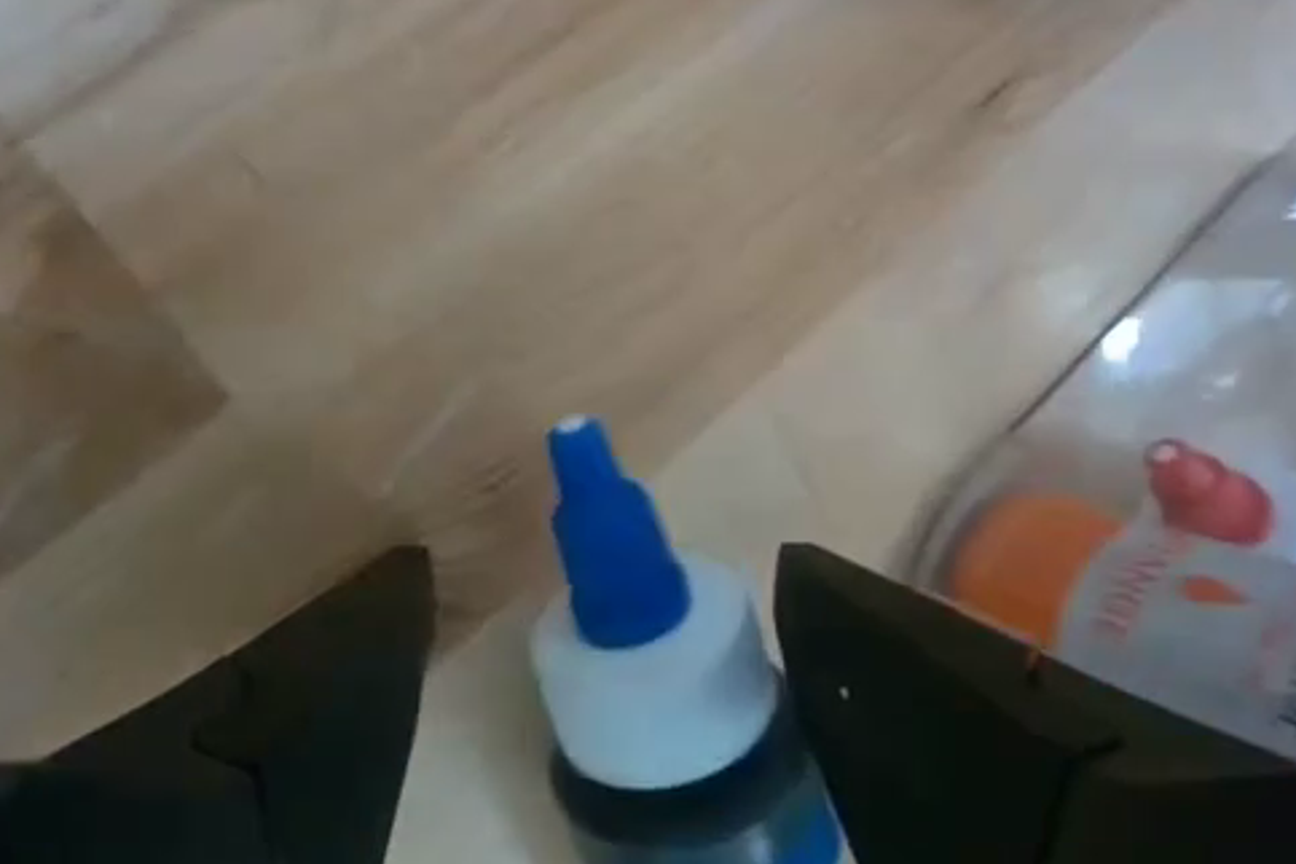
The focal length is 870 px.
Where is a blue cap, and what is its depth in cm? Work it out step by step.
Location: (629, 599)
Endpoints: (589, 419), (640, 644)
Apparent size = √((640 - 589)² + (644 - 419)²) = 231 px
True size ≈ 2.6 cm
Depth = focal length · true size / apparent size = 870 · 2.6 / 231 = 9.8 cm
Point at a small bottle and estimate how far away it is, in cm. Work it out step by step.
Location: (682, 774)
Endpoints: (550, 721), (760, 639)
Apparent size = √((760 - 550)² + (721 - 639)²) = 225 px
True size ≈ 2.6 cm
Depth = focal length · true size / apparent size = 870 · 2.6 / 225 = 10.1 cm
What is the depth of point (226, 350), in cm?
9.4
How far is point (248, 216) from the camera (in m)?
0.092
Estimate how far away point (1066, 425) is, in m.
0.166
